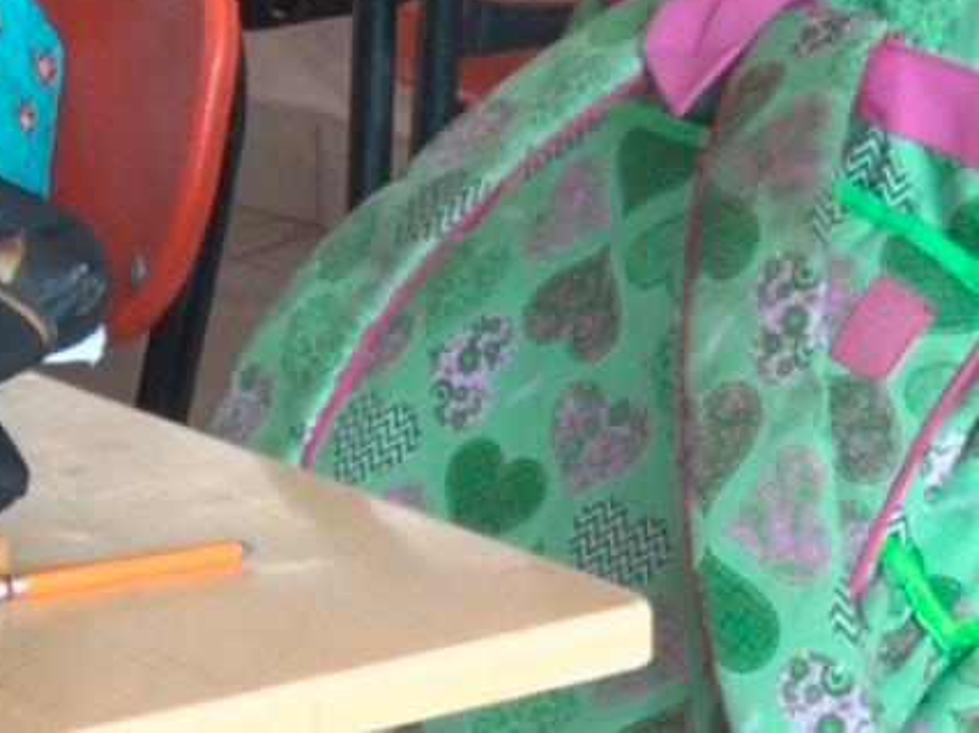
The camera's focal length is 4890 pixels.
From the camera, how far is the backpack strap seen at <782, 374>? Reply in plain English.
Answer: The z-distance from the camera to the backpack strap seen at <782, 374> is 2.41 m.
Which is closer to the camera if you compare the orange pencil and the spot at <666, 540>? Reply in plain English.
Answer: Of the two, the orange pencil and the spot at <666, 540>, the one nearest the camera is the orange pencil.
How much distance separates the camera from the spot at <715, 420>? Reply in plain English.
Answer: The spot at <715, 420> is at a depth of 2.42 m.
